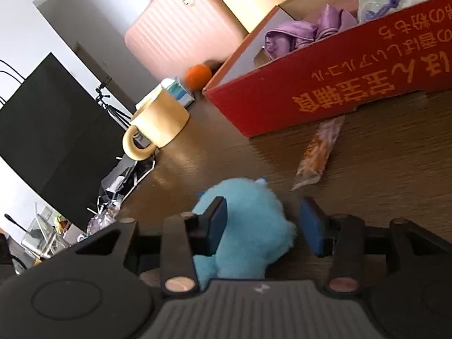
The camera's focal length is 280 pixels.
- Which sits further from the lens, the cardboard box near <442, 43> or the mug near <161, 116>? Format: JSON
- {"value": "mug"}
- Let's figure out how wide the snack packet near <313, 163> is. Answer in cm. Format: JSON
- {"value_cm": 1.8}
- What's nearer the camera in this picture, the blue plush near <257, 236> or the snack packet near <313, 163>? Format: JSON
- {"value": "blue plush"}
